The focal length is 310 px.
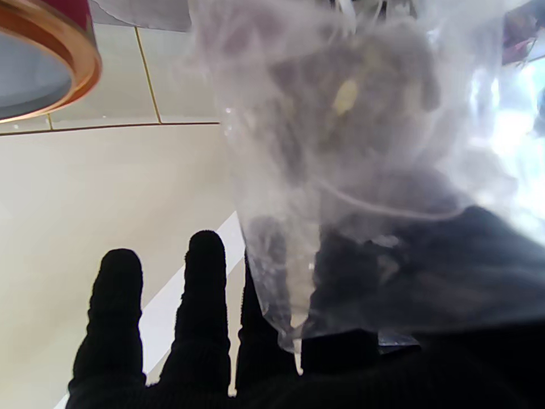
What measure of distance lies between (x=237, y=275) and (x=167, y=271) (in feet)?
0.28

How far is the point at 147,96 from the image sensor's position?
383 mm

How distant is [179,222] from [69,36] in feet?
1.02

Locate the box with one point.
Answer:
[8, 63]

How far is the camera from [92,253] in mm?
336

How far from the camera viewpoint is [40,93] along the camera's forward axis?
0.407 ft

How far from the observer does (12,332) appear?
0.958 ft

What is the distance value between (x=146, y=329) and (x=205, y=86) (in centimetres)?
31.6

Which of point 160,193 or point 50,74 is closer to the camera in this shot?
point 50,74

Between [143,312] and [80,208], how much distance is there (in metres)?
0.13

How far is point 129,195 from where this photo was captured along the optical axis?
1.193ft

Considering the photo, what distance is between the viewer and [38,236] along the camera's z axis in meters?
0.32

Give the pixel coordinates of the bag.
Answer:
(353, 159)

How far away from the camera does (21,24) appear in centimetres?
7.6

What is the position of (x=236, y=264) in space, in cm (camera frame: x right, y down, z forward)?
(-4.7, 7.8, 40.4)

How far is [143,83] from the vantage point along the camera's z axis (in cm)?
38.1

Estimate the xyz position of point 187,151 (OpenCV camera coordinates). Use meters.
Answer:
(-0.111, -0.068, 0.405)

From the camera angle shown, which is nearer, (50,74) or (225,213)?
(50,74)

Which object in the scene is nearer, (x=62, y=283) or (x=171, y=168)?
(x=62, y=283)
